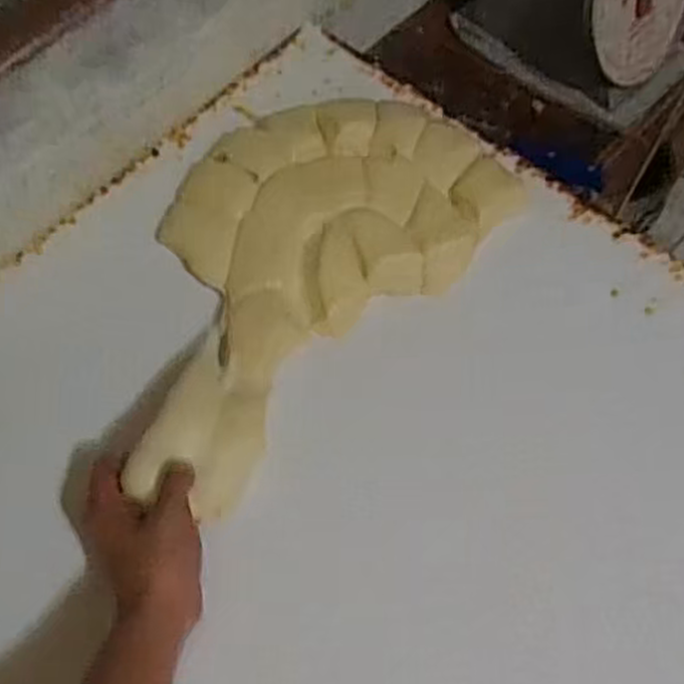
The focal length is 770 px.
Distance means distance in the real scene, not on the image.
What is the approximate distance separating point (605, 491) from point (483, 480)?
97 mm

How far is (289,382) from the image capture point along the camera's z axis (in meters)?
0.622

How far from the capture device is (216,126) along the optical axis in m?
0.768

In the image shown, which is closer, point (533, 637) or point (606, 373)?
point (533, 637)

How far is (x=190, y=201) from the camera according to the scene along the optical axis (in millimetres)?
689

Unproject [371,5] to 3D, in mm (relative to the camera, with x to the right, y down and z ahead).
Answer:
(32, -381, 918)

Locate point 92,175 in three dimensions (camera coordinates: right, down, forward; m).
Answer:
(-0.227, -0.151, 0.706)

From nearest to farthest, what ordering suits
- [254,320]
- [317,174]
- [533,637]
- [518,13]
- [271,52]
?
[533,637], [254,320], [317,174], [271,52], [518,13]

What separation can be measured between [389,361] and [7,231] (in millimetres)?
347

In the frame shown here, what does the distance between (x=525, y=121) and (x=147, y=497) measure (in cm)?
63.4

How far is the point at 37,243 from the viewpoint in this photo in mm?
692

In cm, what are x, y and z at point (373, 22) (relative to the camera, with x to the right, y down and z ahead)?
(3.5, -37.1, 94.0)

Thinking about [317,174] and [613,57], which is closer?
[317,174]

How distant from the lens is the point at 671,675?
564 millimetres

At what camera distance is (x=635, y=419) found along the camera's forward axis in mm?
645

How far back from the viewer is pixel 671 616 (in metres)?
0.583

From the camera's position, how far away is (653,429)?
64.3 centimetres

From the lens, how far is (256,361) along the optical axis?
2.029ft

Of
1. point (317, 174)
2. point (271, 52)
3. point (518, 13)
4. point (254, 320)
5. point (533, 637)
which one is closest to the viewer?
point (533, 637)

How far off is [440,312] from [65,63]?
1.184ft

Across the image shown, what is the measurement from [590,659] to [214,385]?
352 millimetres

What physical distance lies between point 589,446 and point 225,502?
30.2 cm

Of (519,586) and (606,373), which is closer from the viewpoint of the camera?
(519,586)
